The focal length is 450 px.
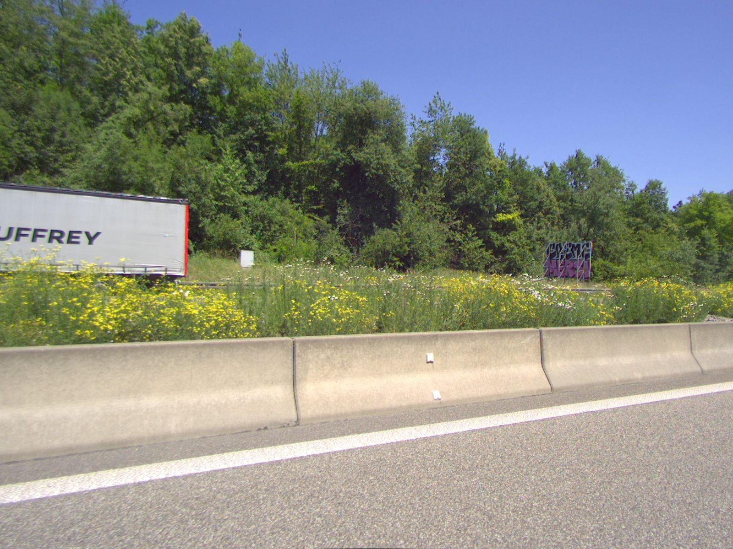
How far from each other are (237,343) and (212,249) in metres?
15.2

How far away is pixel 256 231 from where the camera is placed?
3387 cm

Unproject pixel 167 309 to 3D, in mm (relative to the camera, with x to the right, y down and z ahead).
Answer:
(-2040, 343, 4647)

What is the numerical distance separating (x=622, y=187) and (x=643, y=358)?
62416 millimetres

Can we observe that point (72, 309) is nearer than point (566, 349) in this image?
Yes

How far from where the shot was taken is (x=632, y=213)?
68.3 meters

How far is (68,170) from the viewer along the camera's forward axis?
90.3 ft

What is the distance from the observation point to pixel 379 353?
16.7 ft

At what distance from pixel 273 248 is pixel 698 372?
2738 centimetres

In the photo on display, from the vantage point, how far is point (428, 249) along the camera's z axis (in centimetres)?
3843

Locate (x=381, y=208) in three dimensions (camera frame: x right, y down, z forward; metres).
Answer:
(1.21, -5.19, 37.07)

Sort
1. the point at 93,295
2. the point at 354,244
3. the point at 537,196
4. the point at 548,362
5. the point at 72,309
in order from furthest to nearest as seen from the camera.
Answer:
1. the point at 537,196
2. the point at 354,244
3. the point at 548,362
4. the point at 93,295
5. the point at 72,309

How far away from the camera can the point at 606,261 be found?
172ft

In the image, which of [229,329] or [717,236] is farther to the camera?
[717,236]

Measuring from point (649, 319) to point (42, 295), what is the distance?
9643 millimetres

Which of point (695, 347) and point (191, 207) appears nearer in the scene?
point (695, 347)

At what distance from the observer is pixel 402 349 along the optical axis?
5229 millimetres

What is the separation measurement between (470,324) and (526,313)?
0.84m

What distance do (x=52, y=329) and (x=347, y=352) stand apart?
2.77 meters

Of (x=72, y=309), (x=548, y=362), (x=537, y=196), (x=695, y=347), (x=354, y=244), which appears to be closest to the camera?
(x=72, y=309)

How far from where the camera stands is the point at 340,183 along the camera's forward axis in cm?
4297

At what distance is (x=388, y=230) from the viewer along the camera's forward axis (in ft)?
112

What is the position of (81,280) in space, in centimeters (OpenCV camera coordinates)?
(-270, 5, 431)
